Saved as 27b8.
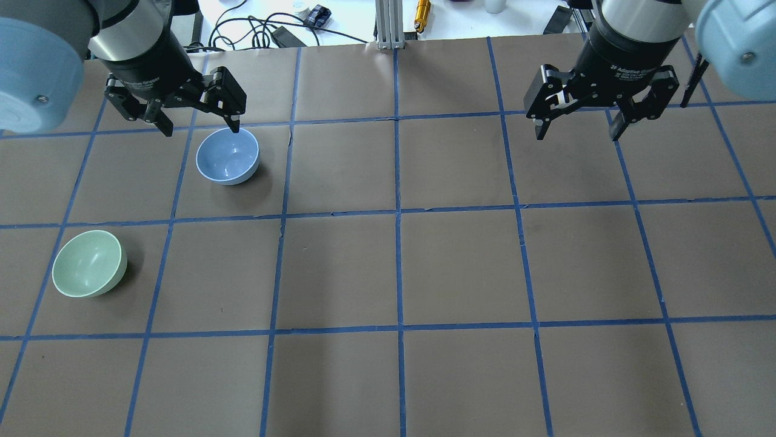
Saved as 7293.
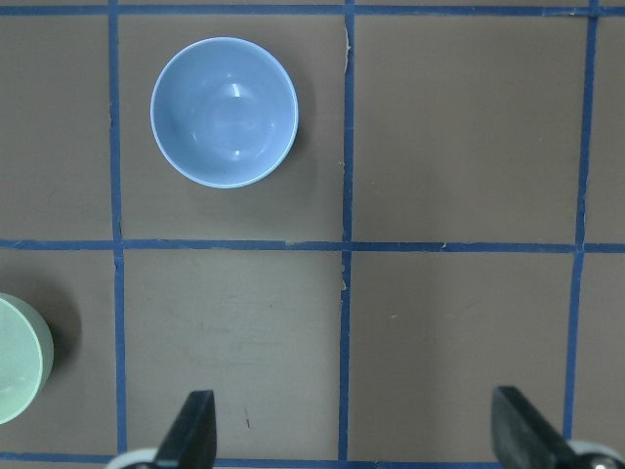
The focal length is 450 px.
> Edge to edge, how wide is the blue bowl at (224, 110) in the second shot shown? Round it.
13 centimetres
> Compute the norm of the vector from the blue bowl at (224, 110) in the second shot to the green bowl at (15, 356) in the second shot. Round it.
34 centimetres
